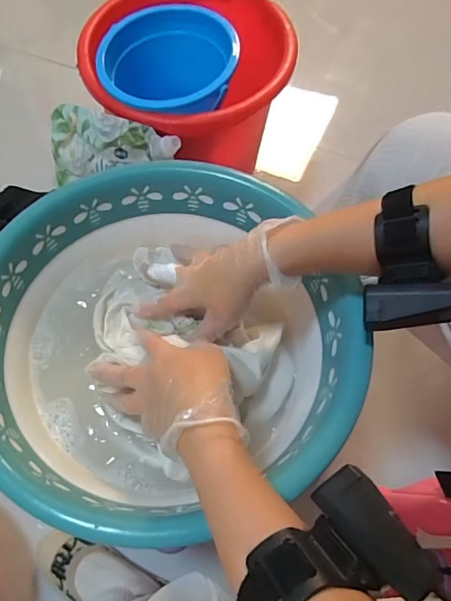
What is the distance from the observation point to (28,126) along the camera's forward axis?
1.36 meters

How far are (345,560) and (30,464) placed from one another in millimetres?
259

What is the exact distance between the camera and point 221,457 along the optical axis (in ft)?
0.86

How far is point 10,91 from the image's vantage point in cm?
126.3

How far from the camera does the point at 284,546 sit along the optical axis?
8.69 inches

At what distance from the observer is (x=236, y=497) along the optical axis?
248mm

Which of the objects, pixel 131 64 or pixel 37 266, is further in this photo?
pixel 131 64

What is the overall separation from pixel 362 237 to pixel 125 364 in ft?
0.77

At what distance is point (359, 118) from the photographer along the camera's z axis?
1.30 meters

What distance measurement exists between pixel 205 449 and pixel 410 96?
1306mm

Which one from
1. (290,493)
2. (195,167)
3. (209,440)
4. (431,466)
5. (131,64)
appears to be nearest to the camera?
(209,440)

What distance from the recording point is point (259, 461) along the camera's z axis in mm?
406

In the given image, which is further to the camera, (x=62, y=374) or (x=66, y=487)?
(x=62, y=374)

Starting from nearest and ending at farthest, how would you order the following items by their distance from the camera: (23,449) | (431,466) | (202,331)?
(23,449), (202,331), (431,466)

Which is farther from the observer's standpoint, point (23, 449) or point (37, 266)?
point (37, 266)

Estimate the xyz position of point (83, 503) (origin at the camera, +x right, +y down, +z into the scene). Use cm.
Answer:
(-11.4, 16.3, 32.0)

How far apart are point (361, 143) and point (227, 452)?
123.6 cm

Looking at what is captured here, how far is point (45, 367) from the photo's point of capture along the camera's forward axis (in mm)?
448

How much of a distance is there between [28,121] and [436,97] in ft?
3.85

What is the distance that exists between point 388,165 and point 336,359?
17.4 cm

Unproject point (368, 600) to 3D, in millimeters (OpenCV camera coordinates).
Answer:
(70, 149, 210)

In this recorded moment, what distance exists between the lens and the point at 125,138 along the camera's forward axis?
0.65 metres

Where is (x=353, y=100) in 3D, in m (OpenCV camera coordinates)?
(0.329, -0.518, 1.261)
